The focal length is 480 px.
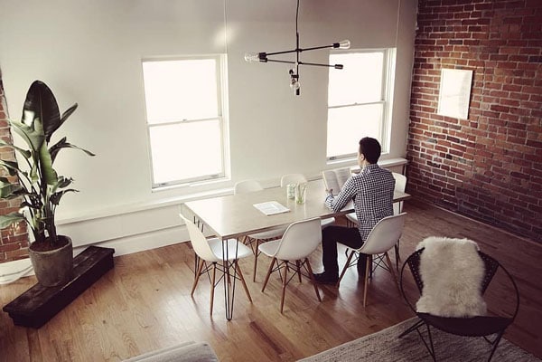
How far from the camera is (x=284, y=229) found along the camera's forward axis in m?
4.43

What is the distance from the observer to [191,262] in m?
4.87

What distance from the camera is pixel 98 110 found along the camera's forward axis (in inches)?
181

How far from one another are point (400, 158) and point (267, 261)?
2.79 meters

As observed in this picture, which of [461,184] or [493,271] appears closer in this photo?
[493,271]

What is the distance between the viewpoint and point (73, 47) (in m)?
4.36

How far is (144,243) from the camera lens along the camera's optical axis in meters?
5.12

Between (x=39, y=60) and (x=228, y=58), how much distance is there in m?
1.80

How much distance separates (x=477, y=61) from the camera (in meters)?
5.52

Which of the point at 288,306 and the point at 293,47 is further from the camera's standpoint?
the point at 293,47

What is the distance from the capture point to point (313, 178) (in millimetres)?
5938

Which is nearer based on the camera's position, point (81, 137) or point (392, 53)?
point (81, 137)

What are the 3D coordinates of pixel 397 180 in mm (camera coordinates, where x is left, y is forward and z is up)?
(-1291, 4883, 5)

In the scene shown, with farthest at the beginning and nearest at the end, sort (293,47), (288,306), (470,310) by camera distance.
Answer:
1. (293,47)
2. (288,306)
3. (470,310)

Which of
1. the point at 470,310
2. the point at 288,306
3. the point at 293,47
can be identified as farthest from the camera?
the point at 293,47

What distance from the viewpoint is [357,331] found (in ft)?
12.2

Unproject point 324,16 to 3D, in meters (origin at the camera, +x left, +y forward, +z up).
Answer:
(-0.62, 5.51, 1.88)

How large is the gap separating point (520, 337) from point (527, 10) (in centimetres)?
329

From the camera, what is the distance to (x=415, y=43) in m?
6.27

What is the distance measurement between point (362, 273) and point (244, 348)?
5.04 ft

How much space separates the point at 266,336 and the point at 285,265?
24.0 inches

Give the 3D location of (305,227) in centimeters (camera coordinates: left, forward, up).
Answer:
(-27, 372, -36)

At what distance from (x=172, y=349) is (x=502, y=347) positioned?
7.95 ft
